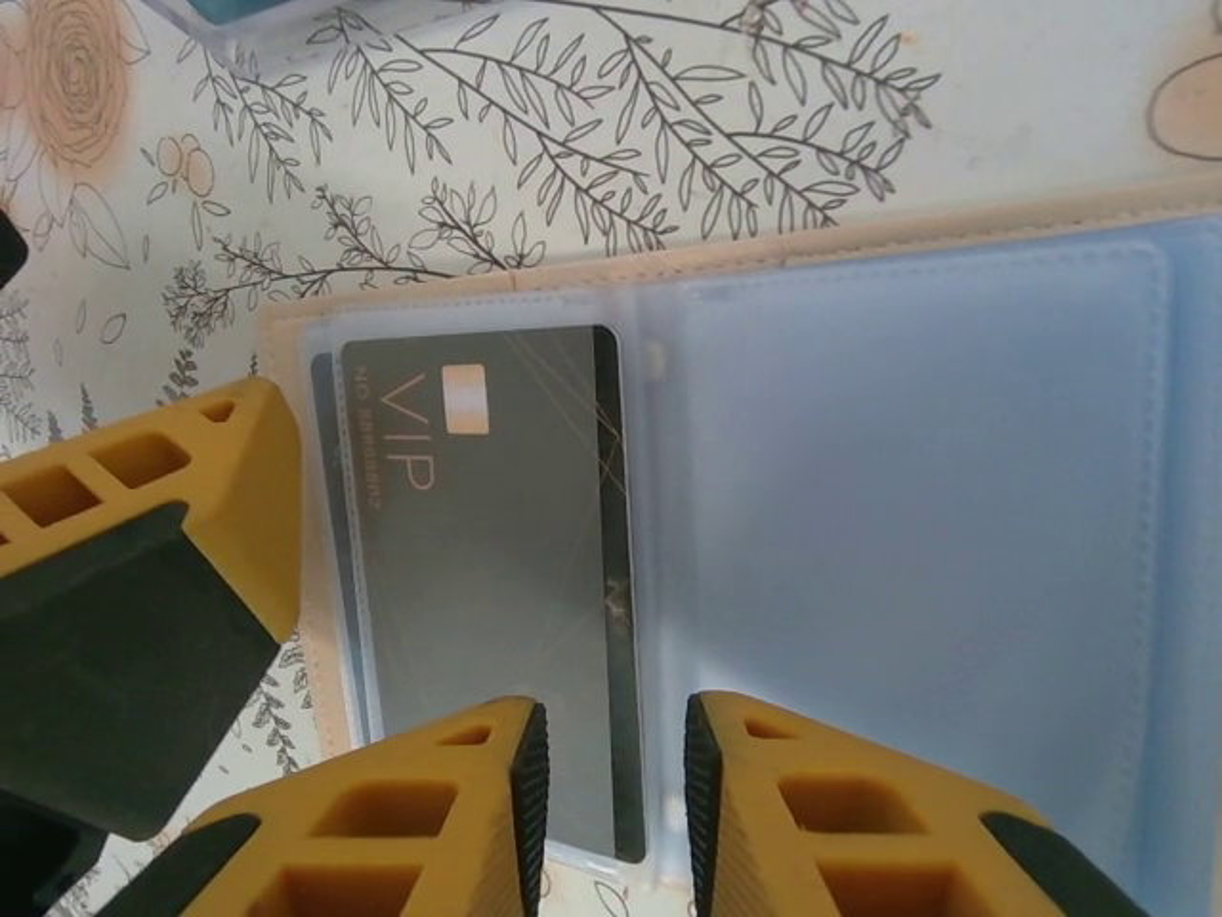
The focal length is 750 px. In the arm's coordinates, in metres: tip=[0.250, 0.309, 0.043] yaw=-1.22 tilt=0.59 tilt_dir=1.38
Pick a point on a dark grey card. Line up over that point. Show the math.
Dark grey card: at (485, 438)
Where the gripper would land: (690, 663)
Gap right in the picture ≈ -0.034 m
Gap up in the picture ≈ 0.032 m
Picture right, in the arm's axes = (cos(yaw), sin(yaw)) = (cos(-1.22), sin(-1.22)) = (0.344, -0.939)
Picture up, in the arm's axes = (-sin(yaw), cos(yaw)) = (0.939, 0.344)
Move = gap right * picture right + gap up * picture up = -0.034 * (0.344, -0.939) + 0.032 * (0.939, 0.344) = (0.018, 0.043) m
Goal = tip + move = (0.250, 0.309) + (0.018, 0.043) = (0.268, 0.352) m
Length of the move = sqrt(0.018^2 + 0.043^2) = 0.047 m
Already lined up (within 0.02 m)? 0.047 >= 0.02, so no
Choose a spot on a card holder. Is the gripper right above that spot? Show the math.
Card holder: at (923, 476)
Where the gripper would land: (690, 663)
Gap right in the picture ≈ 0.031 m
Gap up in the picture ≈ 0.031 m
Picture right, in the arm's axes = (cos(yaw), sin(yaw)) = (cos(-1.22), sin(-1.22)) = (0.344, -0.939)
Picture up, in the arm's axes = (-sin(yaw), cos(yaw)) = (0.939, 0.344)
Move = gap right * picture right + gap up * picture up = 0.031 * (0.344, -0.939) + 0.031 * (0.939, 0.344) = (0.040, -0.018) m
Goal = tip + move = (0.250, 0.309) + (0.040, -0.018) = (0.290, 0.291) m
Length of the move = sqrt(0.040^2 + (-0.018)^2) = 0.044 m
Lined up (within 0.02 m)? 0.044 >= 0.02, so no
